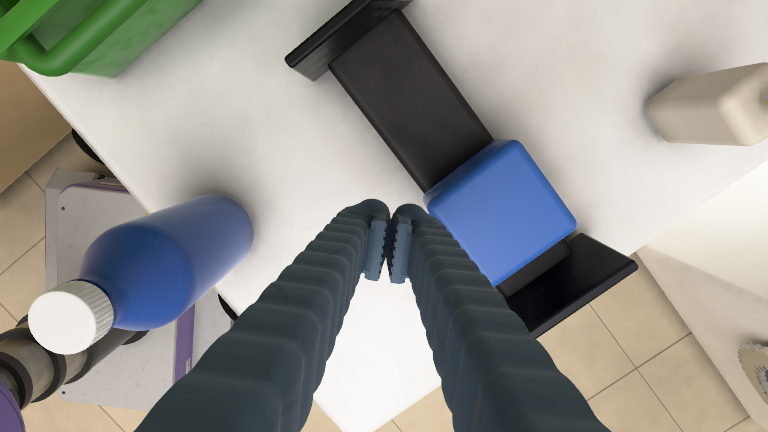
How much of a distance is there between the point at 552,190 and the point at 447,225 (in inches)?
3.36

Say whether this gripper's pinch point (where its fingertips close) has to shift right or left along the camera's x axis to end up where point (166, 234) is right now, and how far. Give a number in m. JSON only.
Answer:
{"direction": "left", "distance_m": 0.148}

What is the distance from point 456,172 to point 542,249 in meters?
0.09

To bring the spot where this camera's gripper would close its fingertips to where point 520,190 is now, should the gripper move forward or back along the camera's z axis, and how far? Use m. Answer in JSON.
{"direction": "forward", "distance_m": 0.050}

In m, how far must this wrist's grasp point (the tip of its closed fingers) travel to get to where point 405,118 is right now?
0.14

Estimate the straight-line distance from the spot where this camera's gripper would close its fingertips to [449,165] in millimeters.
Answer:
135

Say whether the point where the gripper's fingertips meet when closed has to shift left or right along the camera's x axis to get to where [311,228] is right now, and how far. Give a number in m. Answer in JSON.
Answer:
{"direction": "left", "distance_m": 0.075}

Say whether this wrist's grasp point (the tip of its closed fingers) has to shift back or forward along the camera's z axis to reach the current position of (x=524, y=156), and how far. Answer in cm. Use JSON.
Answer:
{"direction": "forward", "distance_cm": 4.6}

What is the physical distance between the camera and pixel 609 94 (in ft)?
1.40

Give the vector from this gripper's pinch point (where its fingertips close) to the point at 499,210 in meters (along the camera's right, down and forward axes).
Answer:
(0.087, -0.019, 0.053)

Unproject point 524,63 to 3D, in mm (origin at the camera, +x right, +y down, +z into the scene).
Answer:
(130, -141, 421)

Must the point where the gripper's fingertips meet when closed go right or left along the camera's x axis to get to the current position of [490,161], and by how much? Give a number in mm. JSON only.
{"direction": "right", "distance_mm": 79}

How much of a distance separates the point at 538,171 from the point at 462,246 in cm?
8.2

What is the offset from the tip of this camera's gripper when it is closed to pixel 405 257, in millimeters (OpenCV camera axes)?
(10, 9, -33)

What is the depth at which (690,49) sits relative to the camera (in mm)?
417

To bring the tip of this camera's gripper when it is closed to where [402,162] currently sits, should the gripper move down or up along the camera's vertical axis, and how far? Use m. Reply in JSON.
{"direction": "up", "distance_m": 0.064}

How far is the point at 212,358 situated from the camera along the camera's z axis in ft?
0.33

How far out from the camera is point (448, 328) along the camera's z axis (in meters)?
0.16

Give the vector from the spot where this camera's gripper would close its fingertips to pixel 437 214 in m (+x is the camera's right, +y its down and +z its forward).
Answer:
(0.039, -0.016, 0.055)

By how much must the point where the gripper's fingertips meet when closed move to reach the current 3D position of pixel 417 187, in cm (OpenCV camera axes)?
(3.0, -4.3, 14.1)
